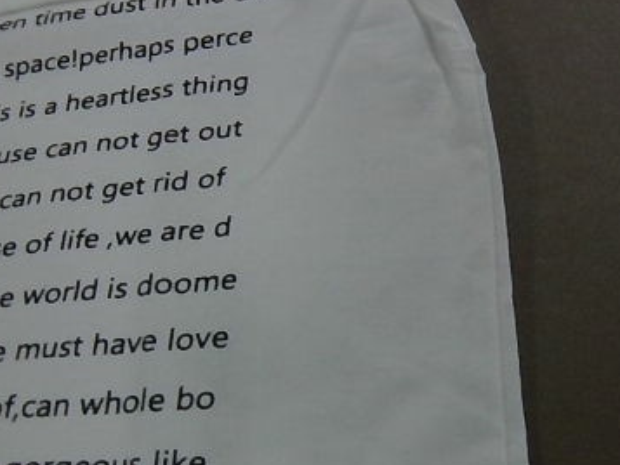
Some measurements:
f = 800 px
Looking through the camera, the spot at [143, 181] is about 333 millimeters away.
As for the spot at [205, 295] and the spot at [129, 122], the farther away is the spot at [129, 122].
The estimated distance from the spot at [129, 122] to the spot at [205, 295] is 92 millimeters.
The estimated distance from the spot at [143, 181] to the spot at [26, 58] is 95 millimeters.
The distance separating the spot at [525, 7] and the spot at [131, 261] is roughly 185 millimeters.
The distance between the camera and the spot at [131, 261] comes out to 317 millimeters.
